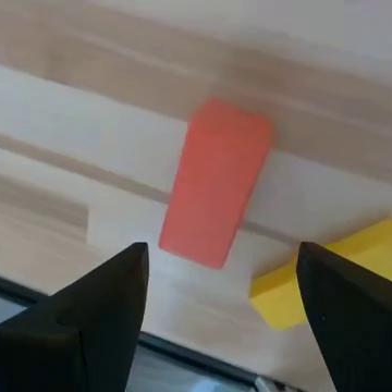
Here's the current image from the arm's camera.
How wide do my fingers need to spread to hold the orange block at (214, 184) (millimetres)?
29 mm
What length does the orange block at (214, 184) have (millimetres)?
66 mm
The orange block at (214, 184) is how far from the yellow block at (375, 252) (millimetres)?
80 mm
